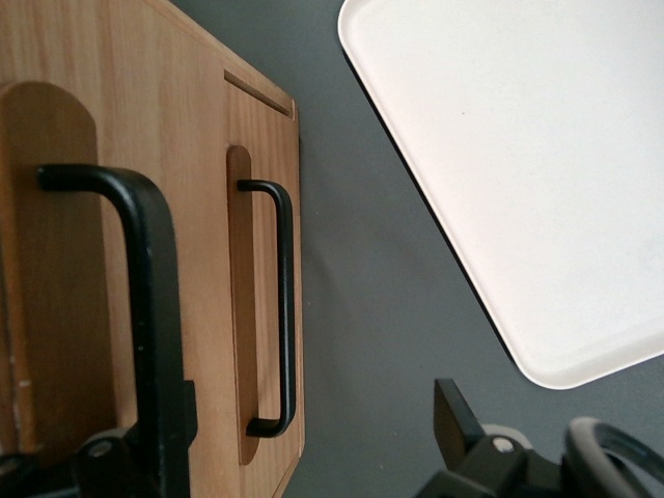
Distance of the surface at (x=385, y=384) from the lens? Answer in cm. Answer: 38.1
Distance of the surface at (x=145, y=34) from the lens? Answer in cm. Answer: 16.7
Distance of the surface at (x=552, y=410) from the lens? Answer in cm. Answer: 34.9
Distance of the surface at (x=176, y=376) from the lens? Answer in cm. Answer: 11.4
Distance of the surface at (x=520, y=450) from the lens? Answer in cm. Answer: 9.4
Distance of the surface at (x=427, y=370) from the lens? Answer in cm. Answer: 37.0
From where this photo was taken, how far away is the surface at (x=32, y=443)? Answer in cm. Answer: 10.9
